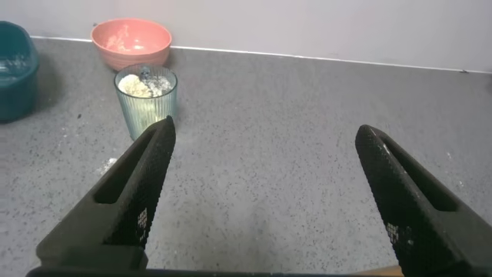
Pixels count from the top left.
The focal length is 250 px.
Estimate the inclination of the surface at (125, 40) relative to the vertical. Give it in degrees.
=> 45
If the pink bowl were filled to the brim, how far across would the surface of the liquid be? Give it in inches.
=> 5
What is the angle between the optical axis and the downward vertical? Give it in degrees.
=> 45
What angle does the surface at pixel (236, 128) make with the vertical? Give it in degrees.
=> 90
